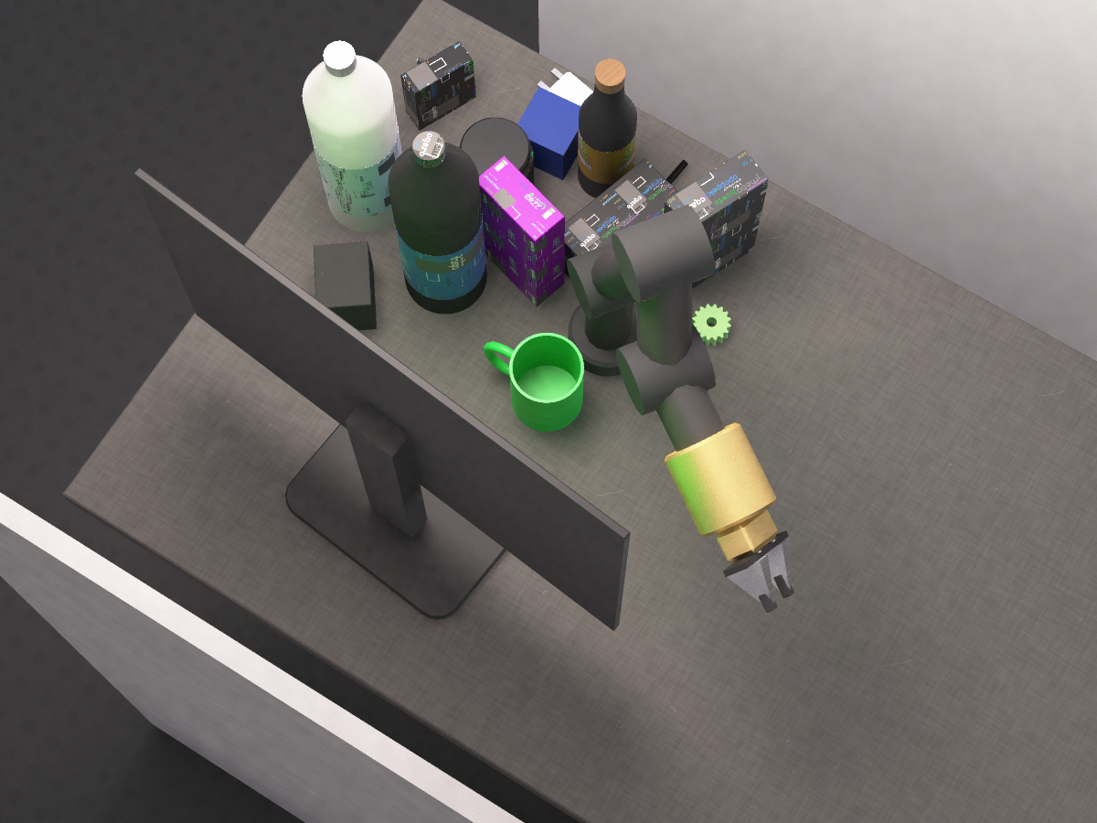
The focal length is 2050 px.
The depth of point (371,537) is 209 centimeters.
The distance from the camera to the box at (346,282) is 212 centimeters.
